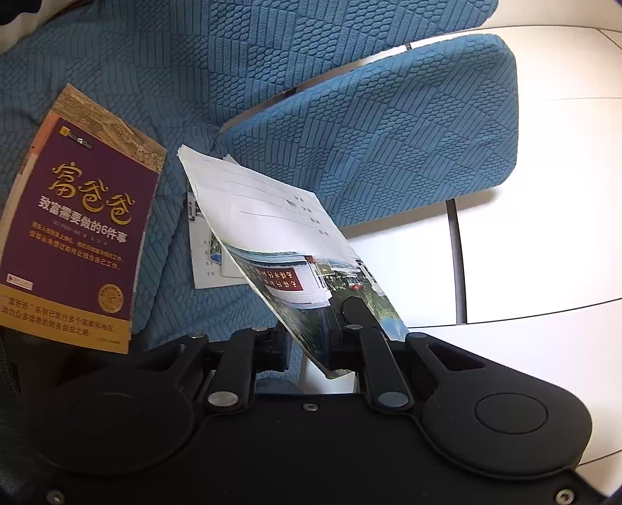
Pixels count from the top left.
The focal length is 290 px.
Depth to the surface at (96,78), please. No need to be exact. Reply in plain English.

About 25 cm.

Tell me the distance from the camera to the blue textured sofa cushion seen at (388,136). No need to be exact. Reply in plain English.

45 cm.

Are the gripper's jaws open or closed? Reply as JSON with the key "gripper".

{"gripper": "open"}

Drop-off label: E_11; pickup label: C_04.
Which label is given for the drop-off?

The drop-off label is E_11.

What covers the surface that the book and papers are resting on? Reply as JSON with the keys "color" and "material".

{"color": "blue", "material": "quilted fabric"}

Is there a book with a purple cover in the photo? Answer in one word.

Yes

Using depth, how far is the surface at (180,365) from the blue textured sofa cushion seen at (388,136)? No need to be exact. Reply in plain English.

About 47 cm apart.

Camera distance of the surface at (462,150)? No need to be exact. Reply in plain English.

Close to 46 cm.

